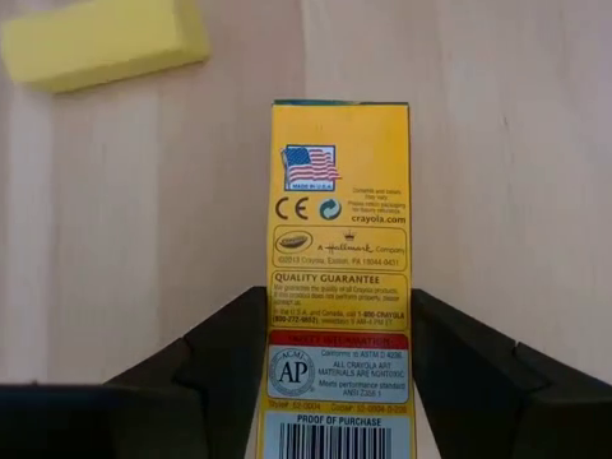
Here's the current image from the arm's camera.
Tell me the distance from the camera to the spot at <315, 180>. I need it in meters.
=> 0.101 metres, roughly.
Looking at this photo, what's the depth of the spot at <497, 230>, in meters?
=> Roughly 0.137 metres from the viewpoint.
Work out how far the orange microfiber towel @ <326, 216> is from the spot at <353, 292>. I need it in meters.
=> I'd need a view that shows the orange microfiber towel, and this one doesn't.
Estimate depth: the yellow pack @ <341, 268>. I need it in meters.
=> Approximately 0.097 metres.
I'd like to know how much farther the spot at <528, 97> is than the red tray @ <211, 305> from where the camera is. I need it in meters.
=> I can't spot any red tray.
